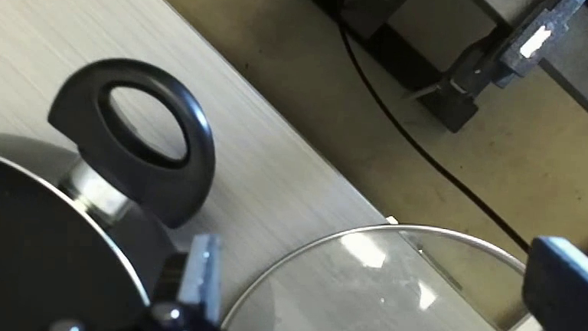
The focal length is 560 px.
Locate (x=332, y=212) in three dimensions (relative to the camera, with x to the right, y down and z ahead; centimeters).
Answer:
(2.5, 3.0, 36.1)

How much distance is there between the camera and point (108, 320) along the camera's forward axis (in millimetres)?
360

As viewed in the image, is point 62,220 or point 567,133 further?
point 567,133

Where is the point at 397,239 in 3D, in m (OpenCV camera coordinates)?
(0.065, 0.047, 0.354)

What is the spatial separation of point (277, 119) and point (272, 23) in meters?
1.01

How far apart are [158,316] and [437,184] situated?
1.28 m

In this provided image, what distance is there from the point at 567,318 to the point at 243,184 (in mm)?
245

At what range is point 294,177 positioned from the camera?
14.23 inches

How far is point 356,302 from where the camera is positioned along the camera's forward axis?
358 mm

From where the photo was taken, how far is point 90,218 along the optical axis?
0.853 feet

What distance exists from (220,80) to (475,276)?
0.664 ft

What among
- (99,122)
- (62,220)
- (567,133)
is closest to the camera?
(99,122)

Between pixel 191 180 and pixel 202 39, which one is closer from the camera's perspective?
pixel 191 180

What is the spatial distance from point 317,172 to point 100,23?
16.9cm

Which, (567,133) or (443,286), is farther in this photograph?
(567,133)

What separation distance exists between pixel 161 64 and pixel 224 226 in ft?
0.37

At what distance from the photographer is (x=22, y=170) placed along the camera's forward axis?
9.91 inches

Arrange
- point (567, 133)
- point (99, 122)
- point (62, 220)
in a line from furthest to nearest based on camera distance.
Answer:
point (567, 133) > point (62, 220) > point (99, 122)

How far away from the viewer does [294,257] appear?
361 millimetres

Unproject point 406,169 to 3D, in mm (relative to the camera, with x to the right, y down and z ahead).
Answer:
(264, 11, 1343)

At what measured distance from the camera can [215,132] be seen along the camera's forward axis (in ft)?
1.19

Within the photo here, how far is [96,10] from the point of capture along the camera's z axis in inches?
14.17

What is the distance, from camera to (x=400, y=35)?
128.6 cm
